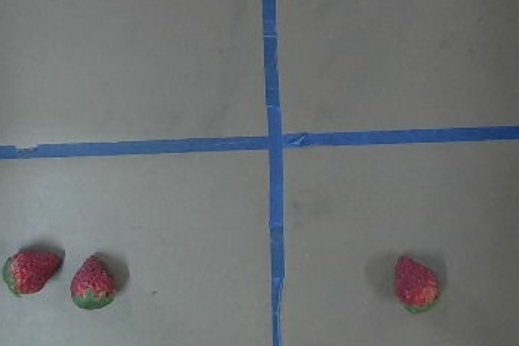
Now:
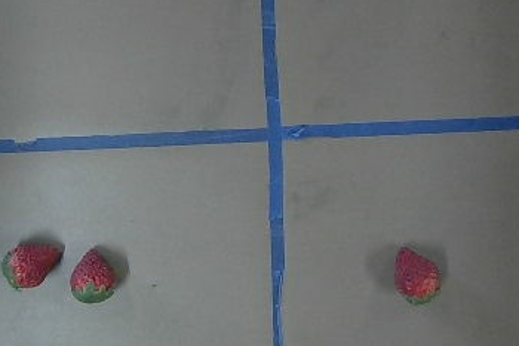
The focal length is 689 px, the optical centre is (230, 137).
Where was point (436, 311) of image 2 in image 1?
[435, 319]
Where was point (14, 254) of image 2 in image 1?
[14, 260]
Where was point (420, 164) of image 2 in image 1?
[420, 172]
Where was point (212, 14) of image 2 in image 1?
[214, 22]
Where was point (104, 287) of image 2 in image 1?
[104, 293]
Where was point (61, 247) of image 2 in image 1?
[61, 253]
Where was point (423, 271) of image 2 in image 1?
[422, 279]
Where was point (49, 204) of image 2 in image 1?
[50, 210]
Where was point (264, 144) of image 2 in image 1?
[265, 152]
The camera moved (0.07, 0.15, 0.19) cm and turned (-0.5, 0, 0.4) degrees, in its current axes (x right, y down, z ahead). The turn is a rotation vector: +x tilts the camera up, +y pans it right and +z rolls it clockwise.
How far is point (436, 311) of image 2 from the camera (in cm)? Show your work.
Match in image 1: (435, 319)
Lens distortion: small
Corrected for the turn = (435, 319) rotated by (0.5, 0, -0.4) degrees = (436, 311)
Parallax in x = 436 - 436 = 0 px, too small to triangulate
Depth by eye ≈ 51.2 cm
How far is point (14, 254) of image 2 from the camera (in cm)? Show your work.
Match in image 1: (14, 260)
Lens distortion: small
Corrected for the turn = (14, 260) rotated by (0.5, 0, -0.4) degrees = (15, 255)
Parallax in x = 15 - 14 = 1 px, too small to triangulate
Depth by eye ≈ 48.7 cm
